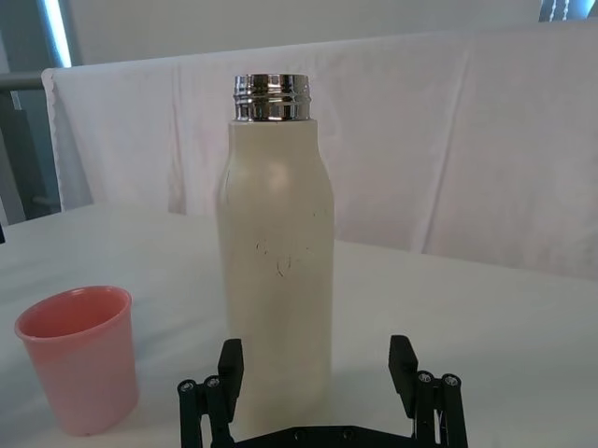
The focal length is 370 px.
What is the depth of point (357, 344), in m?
0.34
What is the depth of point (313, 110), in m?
0.61
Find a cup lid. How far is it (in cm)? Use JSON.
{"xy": [271, 98], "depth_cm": 16.4}
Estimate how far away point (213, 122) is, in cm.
72.2
